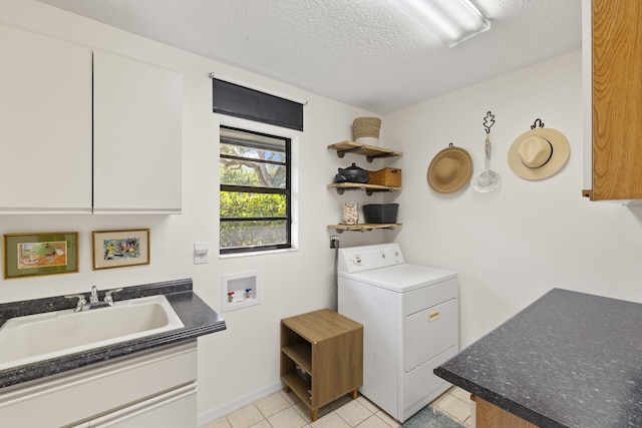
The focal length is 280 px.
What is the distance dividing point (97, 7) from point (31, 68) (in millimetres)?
523

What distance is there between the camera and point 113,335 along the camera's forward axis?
1506mm

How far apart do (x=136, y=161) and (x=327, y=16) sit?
128 cm

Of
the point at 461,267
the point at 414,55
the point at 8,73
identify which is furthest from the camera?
the point at 461,267

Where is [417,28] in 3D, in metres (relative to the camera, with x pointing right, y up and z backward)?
(0.56, 1.08, -1.63)

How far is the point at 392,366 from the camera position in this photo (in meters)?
1.95

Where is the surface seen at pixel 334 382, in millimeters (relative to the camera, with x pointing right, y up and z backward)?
(97, -1203, -2004)

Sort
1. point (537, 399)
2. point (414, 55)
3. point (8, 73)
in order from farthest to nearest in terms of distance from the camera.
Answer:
point (414, 55) → point (8, 73) → point (537, 399)

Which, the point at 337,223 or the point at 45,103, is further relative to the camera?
the point at 337,223

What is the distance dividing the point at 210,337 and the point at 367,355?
1162 mm

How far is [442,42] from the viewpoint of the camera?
5.71 ft

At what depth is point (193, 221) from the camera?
6.18 feet

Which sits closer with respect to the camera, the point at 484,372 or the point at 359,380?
the point at 484,372

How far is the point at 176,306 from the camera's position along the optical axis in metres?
1.59

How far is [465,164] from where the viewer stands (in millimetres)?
2350

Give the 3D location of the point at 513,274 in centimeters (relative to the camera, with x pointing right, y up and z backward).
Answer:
(144, -45, -211)

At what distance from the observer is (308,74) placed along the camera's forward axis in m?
2.15

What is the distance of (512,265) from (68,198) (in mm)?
2765

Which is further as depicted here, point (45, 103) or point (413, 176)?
point (413, 176)

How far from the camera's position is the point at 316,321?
2258 millimetres

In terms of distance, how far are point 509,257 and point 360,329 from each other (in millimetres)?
1252

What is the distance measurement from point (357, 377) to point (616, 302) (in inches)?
65.8

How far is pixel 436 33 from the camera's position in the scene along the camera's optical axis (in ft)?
5.30
